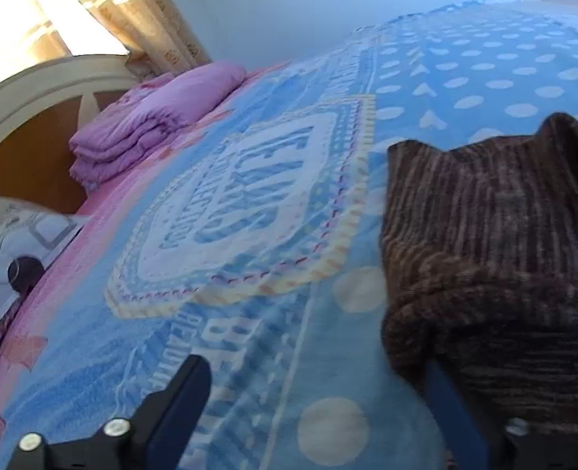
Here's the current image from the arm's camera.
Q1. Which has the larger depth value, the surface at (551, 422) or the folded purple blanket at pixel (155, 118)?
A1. The folded purple blanket at pixel (155, 118)

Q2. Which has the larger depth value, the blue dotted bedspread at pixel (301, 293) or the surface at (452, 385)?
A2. The blue dotted bedspread at pixel (301, 293)

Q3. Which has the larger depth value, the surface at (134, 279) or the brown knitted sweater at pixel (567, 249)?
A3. The surface at (134, 279)

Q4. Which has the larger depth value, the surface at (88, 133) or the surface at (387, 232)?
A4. The surface at (88, 133)

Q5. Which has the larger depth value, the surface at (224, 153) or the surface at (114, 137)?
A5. The surface at (114, 137)

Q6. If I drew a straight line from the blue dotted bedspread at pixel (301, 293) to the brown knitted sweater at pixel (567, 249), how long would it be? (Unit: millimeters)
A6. 136 mm

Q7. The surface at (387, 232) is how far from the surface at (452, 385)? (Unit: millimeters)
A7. 98 mm

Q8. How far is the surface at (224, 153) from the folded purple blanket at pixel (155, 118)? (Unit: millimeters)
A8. 462 mm

